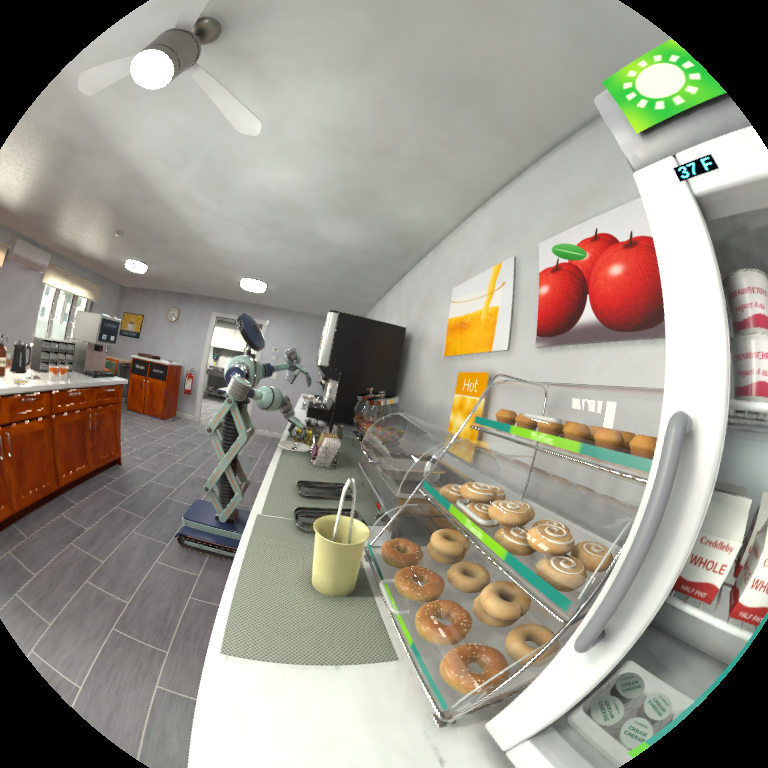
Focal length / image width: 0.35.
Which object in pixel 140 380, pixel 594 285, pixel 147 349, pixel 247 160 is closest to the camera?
pixel 594 285

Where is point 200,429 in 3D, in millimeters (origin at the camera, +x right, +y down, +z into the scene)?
(-3185, 790, 3920)

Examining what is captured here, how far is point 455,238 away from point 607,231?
3.748 feet

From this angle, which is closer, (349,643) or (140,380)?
(349,643)

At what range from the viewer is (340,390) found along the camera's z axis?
1.860 meters

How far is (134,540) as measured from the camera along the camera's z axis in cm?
103.8

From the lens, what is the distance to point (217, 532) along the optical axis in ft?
4.544

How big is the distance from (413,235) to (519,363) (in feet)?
4.347

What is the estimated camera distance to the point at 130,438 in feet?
8.098

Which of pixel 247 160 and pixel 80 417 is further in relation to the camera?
pixel 80 417

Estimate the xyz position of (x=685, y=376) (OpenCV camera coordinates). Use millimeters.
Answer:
(202, -5, 100)

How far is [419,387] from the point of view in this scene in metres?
1.698

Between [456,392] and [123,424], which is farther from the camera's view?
[123,424]

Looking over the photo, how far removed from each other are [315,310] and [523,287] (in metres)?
4.146

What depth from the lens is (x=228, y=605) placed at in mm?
292

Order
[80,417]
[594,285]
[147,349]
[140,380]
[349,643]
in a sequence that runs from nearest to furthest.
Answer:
[349,643]
[594,285]
[80,417]
[140,380]
[147,349]

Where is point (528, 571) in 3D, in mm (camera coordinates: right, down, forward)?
(179, 232, 245)

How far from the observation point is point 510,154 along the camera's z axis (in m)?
0.787

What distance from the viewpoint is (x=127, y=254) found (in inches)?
84.16

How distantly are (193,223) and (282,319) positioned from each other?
3.079m

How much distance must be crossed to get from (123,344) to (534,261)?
21.993 feet

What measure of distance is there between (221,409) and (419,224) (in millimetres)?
1709

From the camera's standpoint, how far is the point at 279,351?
15.541ft
